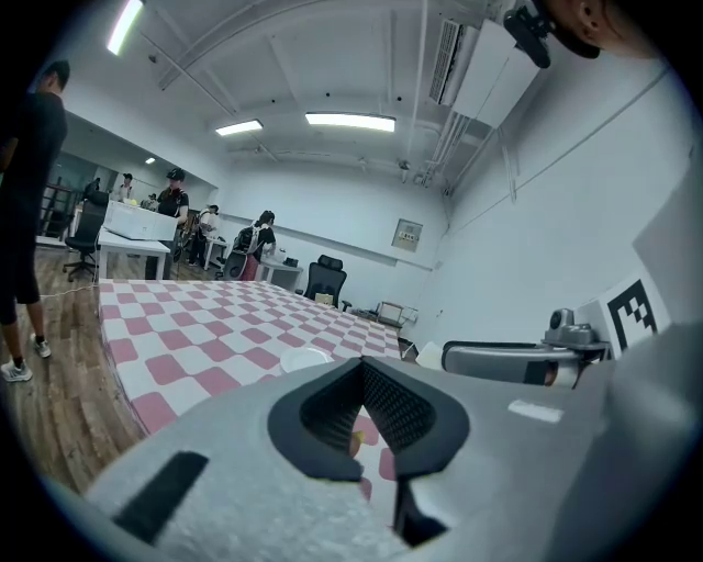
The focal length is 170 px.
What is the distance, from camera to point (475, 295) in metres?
1.44

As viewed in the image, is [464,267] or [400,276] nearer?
[464,267]

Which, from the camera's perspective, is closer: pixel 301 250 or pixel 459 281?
pixel 459 281

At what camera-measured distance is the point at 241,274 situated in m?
2.06

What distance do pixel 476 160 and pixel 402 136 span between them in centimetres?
118.4

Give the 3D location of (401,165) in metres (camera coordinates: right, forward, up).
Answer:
(0.716, 2.227, 1.774)

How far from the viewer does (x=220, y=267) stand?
3.39 metres

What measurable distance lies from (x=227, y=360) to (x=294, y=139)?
4029mm

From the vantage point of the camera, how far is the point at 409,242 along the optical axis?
286.3 cm

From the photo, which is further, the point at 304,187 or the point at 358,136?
the point at 304,187

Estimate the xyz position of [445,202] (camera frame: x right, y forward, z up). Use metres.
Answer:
(1.705, 2.751, 1.457)

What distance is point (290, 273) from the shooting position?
3.10m

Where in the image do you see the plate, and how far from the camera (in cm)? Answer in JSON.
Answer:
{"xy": [305, 357], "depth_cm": 42.6}

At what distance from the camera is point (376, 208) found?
115.84 inches

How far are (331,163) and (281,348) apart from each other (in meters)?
3.71

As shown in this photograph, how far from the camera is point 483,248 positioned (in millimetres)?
1461

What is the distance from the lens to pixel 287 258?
2.81 metres

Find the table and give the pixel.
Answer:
[198,328]

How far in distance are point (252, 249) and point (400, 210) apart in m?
2.57
